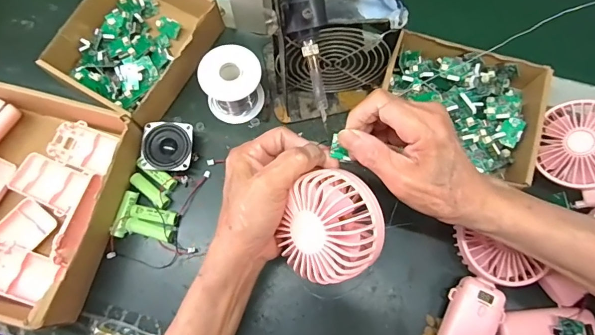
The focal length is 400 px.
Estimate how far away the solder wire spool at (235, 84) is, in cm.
44.5
